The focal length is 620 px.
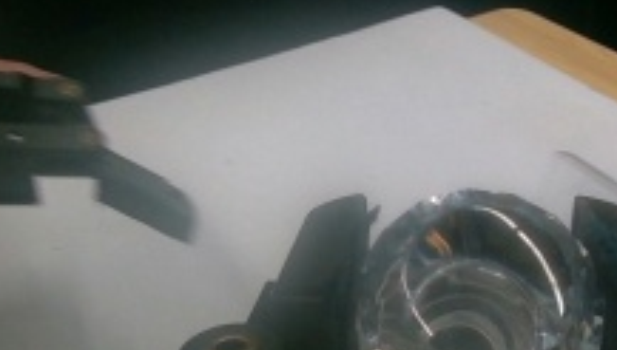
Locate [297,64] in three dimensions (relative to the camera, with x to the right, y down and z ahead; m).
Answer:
(-0.007, -0.089, 0.521)

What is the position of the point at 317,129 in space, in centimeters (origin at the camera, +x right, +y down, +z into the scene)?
(0.8, -3.1, 44.2)

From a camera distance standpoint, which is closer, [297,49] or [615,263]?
[615,263]

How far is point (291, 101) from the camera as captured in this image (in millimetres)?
475

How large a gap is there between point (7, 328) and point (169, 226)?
0.138 metres

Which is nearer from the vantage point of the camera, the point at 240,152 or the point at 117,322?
the point at 117,322

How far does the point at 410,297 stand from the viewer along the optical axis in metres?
0.086

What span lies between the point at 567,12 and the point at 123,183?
4.672 feet

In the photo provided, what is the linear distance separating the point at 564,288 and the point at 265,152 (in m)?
0.349

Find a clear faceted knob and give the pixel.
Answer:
(476, 317)

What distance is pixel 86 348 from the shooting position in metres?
0.307

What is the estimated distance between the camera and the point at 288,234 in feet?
1.167

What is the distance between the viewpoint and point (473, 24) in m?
0.563

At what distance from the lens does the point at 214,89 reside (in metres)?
0.497

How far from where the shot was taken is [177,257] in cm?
35.2

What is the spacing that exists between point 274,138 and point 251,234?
0.099m

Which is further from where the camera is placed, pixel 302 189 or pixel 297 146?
pixel 297 146

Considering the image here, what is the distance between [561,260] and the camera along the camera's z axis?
8.3 centimetres
